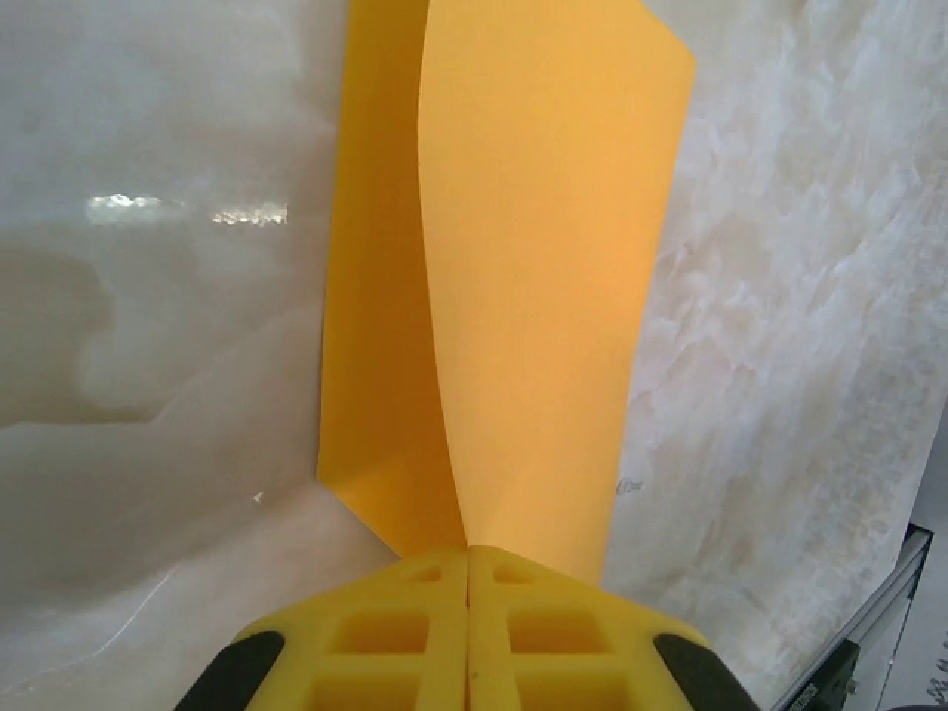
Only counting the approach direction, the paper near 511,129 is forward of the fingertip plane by 4 centimeters.
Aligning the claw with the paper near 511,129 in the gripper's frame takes 1 centimeter to the right and 6 centimeters up.
